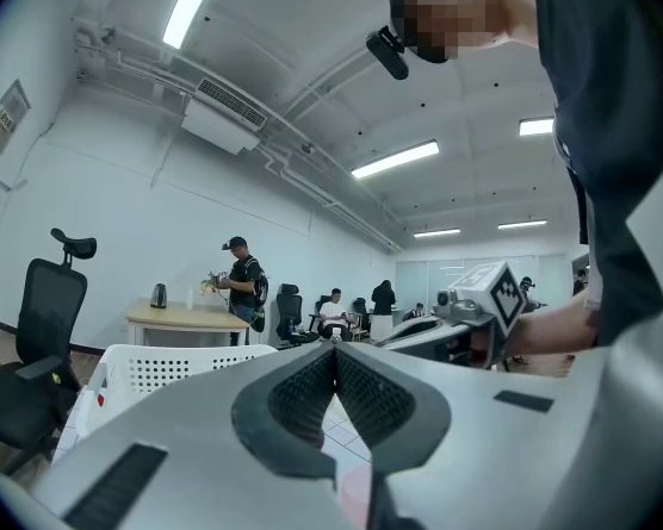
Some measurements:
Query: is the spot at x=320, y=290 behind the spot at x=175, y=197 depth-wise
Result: yes
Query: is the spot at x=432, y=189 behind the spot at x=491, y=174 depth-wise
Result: yes
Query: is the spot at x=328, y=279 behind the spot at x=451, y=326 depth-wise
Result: yes
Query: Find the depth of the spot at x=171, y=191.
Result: roughly 1.71 m
